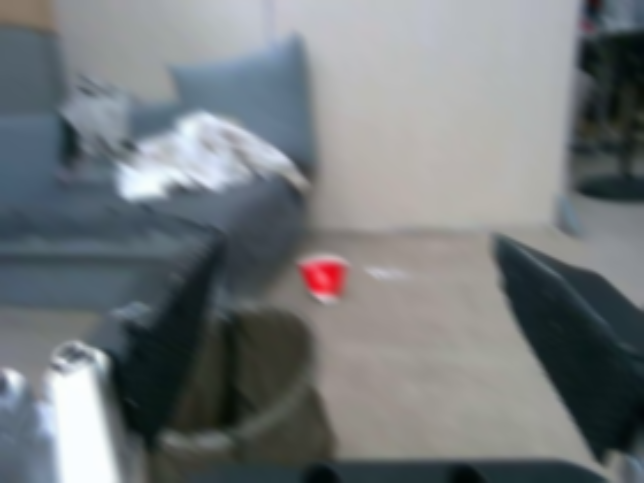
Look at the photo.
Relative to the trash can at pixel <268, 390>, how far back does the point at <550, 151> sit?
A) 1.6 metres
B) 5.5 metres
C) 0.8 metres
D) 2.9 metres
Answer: C
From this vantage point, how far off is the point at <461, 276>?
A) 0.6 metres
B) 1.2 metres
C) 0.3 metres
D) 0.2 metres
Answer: B
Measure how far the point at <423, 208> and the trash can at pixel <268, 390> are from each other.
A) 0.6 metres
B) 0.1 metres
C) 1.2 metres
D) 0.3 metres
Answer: C
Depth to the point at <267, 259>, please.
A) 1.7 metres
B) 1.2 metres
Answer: B
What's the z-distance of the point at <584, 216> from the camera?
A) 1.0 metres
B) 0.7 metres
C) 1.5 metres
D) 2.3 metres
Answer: C
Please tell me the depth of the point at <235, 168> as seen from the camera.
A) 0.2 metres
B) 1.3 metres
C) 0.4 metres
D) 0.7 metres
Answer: B
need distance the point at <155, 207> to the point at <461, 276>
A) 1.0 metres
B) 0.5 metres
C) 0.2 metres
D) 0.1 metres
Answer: A
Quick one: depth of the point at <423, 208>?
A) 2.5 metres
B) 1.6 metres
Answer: B
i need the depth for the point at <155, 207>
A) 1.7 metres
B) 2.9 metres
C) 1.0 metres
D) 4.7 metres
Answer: C
